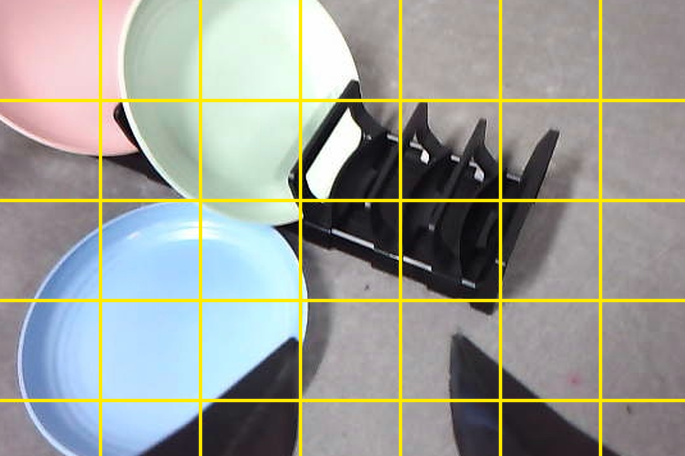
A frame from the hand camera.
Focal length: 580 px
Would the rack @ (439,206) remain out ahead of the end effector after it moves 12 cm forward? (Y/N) Y
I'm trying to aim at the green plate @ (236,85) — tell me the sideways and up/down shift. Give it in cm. left: 10.6 cm, up: 0.5 cm
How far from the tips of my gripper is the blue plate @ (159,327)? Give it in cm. around 33.9 cm
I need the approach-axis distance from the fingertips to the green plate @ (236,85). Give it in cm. around 35.3 cm
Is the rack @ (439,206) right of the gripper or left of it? right
